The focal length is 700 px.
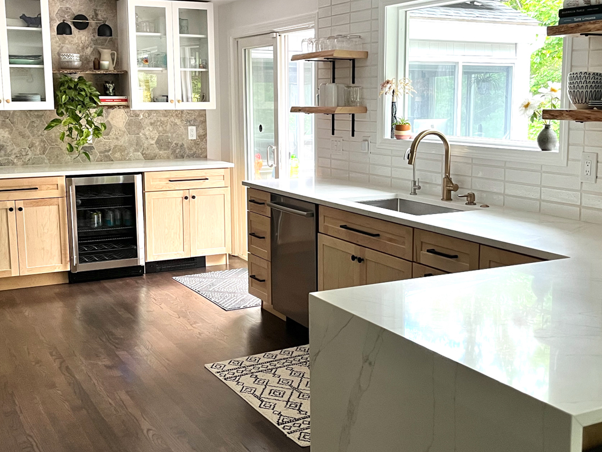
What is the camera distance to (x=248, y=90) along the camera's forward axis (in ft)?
20.3

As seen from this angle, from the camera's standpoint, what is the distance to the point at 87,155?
598cm

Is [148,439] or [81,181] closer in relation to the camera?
[148,439]

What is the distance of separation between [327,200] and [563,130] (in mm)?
1278

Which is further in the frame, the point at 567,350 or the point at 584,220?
the point at 584,220

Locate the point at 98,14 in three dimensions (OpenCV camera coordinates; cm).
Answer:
(-175, -182, 606)

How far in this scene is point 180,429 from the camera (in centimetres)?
304

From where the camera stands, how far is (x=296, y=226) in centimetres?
418

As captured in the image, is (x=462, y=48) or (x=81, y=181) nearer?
(x=462, y=48)

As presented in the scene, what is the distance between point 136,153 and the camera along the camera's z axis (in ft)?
21.0

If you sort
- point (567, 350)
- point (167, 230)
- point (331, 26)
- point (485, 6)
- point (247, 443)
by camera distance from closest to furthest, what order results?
point (567, 350), point (247, 443), point (485, 6), point (331, 26), point (167, 230)

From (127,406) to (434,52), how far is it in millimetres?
2699

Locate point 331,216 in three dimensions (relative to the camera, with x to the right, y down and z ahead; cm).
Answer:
(17, -5, 385)

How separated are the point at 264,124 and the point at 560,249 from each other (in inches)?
152

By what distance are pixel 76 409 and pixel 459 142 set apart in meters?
2.46

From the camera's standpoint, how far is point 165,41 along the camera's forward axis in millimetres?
6039

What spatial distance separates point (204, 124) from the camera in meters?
6.63

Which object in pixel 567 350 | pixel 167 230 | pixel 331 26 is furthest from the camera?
pixel 167 230

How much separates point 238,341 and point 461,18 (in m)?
2.33

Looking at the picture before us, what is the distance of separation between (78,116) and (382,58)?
2.80m

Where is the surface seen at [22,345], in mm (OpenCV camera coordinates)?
(-1646, 707, 4163)

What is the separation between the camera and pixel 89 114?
598 cm

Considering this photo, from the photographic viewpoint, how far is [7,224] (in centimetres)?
531
